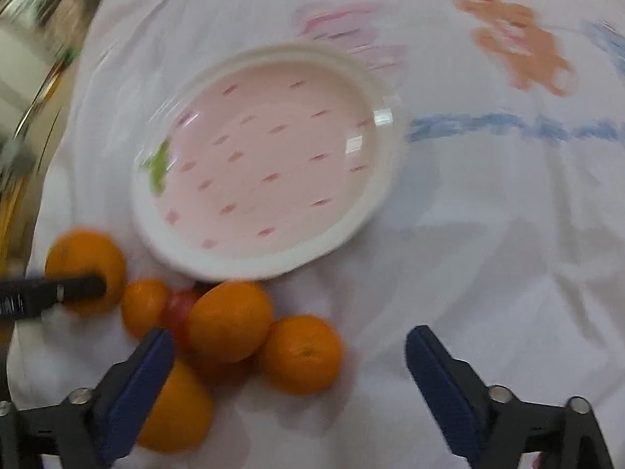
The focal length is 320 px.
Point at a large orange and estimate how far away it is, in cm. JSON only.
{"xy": [229, 323], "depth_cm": 14.3}
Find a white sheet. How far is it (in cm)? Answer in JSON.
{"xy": [544, 227], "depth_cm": 14.8}
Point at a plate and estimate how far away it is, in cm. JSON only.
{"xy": [275, 152], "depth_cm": 22.5}
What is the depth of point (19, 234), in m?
1.173
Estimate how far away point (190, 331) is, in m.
0.152
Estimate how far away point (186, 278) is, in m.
0.206
